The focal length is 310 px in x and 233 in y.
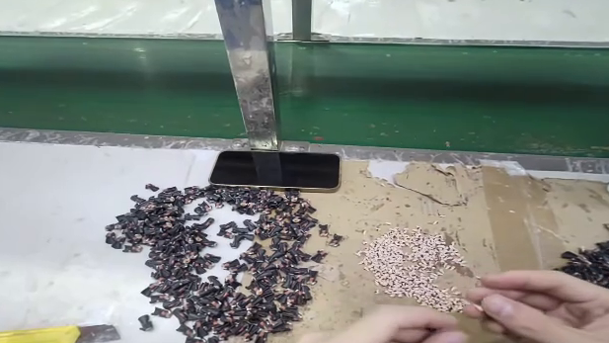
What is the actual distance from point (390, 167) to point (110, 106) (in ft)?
1.544

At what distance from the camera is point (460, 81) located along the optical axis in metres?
0.605

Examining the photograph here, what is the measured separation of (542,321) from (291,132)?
1.319 feet

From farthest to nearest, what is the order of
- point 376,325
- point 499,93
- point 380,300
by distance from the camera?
point 499,93 → point 380,300 → point 376,325

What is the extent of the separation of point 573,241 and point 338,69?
0.512 metres

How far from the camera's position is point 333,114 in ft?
1.721

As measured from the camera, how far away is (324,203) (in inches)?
14.15

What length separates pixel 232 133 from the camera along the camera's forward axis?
47.5 cm

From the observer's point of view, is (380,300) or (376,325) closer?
(376,325)

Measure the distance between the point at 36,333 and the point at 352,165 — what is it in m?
0.402

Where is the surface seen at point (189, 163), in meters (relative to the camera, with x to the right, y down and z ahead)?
(-0.154, -0.012, 0.414)

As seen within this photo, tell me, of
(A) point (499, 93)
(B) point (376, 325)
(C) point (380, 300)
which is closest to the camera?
(B) point (376, 325)

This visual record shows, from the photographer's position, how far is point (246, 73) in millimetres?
328

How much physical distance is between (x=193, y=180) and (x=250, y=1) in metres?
0.239

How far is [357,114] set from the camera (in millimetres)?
525

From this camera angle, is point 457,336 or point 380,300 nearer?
point 457,336

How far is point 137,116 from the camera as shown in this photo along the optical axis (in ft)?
1.662

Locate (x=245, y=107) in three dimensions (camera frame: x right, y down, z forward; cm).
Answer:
(-6.6, -9.1, 36.2)

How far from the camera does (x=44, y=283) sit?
0.281 metres

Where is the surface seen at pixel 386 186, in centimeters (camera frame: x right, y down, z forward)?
(9.9, 2.6, 38.1)

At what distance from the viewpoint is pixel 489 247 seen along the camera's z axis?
31.7cm

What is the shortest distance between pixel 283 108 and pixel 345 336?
47.3cm

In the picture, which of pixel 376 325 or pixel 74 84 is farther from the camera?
pixel 74 84
